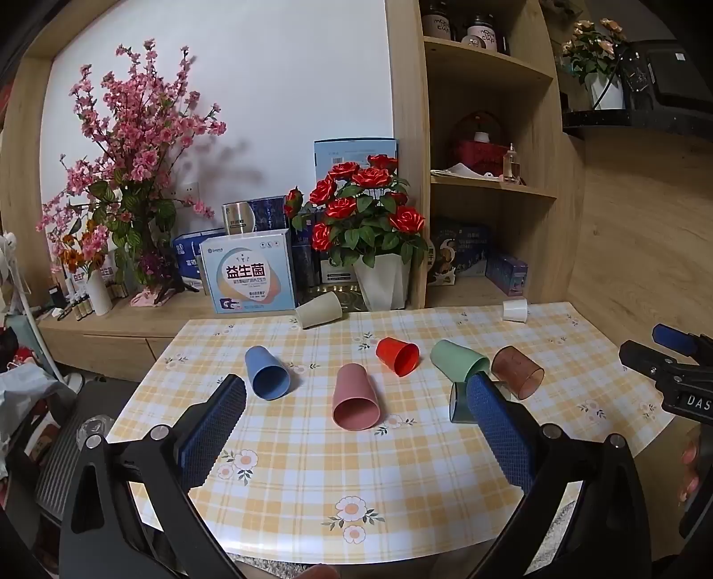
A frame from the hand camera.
Depth estimate for the spot at pixel [231, 166], please.
Answer: 871 mm
How far into the scene is the spot at pixel [481, 462], counting from the camera?
Answer: 311 mm
How much distance lies between the spot at pixel [319, 65] and the spot at pixel [265, 175], point to point?
Answer: 467 mm
Okay, the spot at pixel [408, 409] versus the spot at pixel [319, 65]: which one's closer to the camera?
Answer: the spot at pixel [408, 409]
